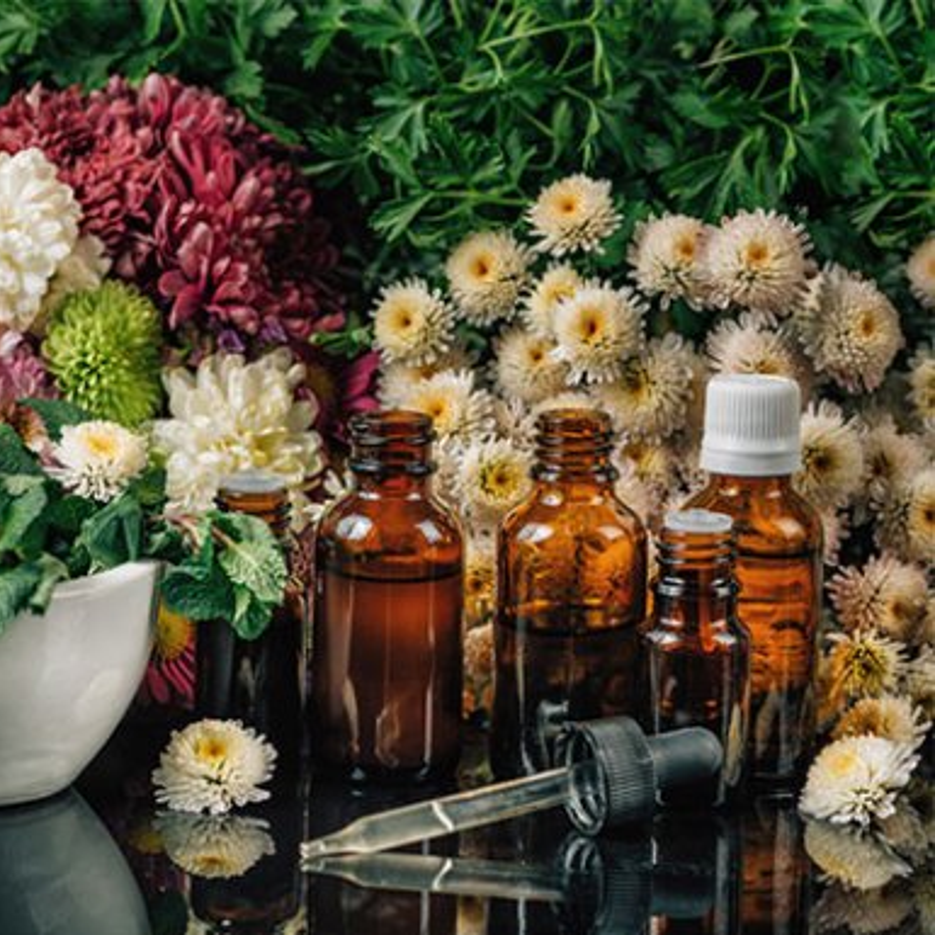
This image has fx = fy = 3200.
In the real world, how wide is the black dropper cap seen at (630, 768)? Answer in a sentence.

I'd put it at 2.2 centimetres.

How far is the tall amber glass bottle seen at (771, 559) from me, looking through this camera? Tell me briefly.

Looks like 71.8 centimetres.

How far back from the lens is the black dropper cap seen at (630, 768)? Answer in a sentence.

It's 68.0 centimetres away.

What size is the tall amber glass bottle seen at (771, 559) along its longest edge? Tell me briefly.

Looks like 9.2 centimetres.

